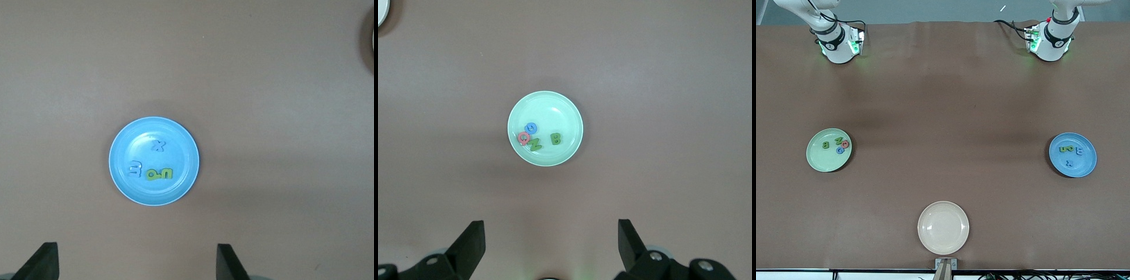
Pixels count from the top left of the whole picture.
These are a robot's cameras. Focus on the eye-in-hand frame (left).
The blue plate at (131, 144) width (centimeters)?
20.2 centimeters

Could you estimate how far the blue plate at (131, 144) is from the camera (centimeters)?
61.2 centimeters

